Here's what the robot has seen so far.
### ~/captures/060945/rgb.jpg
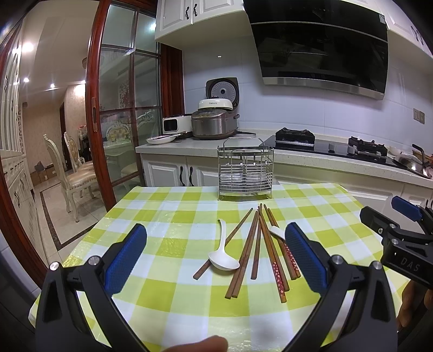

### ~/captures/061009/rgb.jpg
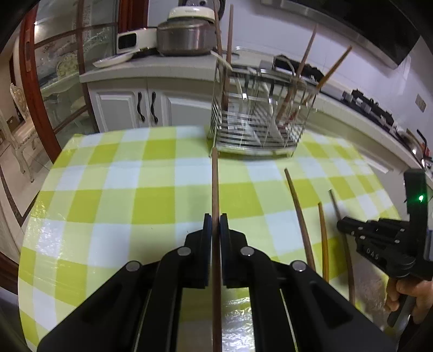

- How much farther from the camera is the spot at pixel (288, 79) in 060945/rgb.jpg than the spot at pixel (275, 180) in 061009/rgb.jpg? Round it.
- 62 cm.
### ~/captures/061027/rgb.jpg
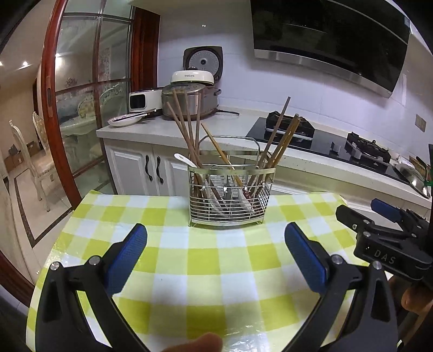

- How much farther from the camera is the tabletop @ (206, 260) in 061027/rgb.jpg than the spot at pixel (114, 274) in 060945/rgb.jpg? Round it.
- 21 cm.
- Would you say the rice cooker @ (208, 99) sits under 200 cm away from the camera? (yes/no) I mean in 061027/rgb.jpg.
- Yes.
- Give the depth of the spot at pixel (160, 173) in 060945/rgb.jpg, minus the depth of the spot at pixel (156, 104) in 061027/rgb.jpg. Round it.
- 17 cm.
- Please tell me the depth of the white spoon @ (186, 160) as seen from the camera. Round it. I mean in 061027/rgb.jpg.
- 26 cm.
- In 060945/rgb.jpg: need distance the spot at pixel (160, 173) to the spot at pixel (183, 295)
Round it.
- 87 cm.
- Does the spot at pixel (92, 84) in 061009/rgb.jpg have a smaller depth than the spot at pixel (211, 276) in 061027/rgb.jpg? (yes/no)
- No.
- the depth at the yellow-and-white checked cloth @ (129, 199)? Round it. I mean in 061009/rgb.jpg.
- 20 cm.
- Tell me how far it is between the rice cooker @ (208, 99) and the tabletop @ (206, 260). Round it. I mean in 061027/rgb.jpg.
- 73 cm.
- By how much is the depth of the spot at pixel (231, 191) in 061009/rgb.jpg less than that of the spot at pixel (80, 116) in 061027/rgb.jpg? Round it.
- 46 cm.
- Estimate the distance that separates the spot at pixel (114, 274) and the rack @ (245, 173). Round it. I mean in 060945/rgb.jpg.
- 42 cm.
